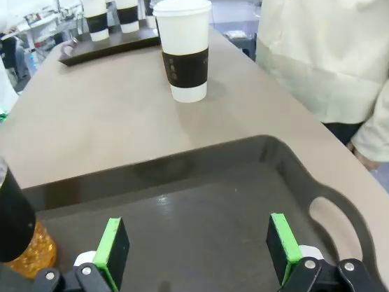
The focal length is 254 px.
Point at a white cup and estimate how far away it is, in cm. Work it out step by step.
Pixel: (183, 46)
Edges: (162, 54), (208, 44)
Span in the image = sqrt((208 - 162)^2 + (54 - 44)^2) = 47 px
True span: about 7.2 cm
Distance from the camera = focal length * true span / span in the image = 254 * 7.2 / 47 = 38.9 cm
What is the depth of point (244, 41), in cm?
215.9
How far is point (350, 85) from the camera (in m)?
0.42
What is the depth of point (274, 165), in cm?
29.7
